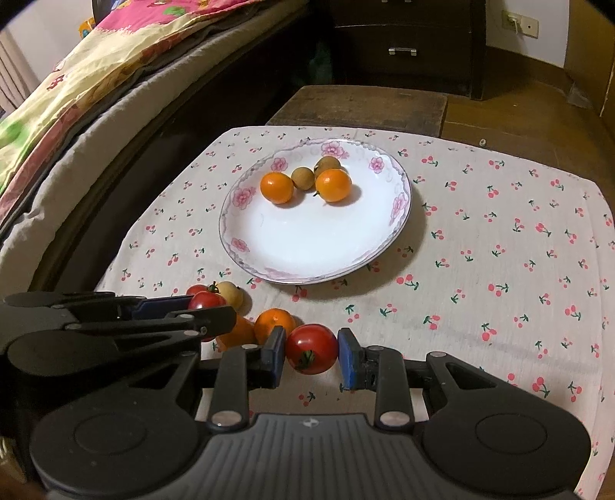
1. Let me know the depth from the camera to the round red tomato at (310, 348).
approximately 13.2 centimeters
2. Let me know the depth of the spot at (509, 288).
approximately 20.1 centimeters
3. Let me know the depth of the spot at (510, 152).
approximately 61.0 centimeters
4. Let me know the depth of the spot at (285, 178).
approximately 28.6 centimeters
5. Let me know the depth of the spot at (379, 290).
approximately 23.5 centimeters
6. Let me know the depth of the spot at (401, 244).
approximately 25.2 centimeters
